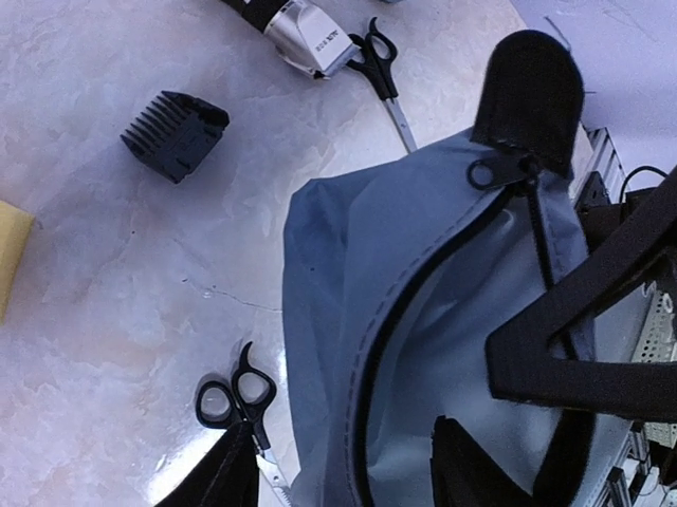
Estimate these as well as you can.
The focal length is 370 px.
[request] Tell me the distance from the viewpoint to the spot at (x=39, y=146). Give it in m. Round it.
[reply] The spot at (x=39, y=146) sits about 0.17 m away.
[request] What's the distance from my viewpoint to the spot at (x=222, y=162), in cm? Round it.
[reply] The spot at (x=222, y=162) sits about 22 cm away.
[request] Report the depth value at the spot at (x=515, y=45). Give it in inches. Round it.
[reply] Looks like 4 in.
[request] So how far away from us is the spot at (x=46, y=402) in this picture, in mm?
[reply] That's 162 mm.
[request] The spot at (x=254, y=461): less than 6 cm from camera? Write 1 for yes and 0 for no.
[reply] 0
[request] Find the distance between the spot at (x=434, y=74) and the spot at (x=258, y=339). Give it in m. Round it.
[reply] That's roughly 0.27 m.
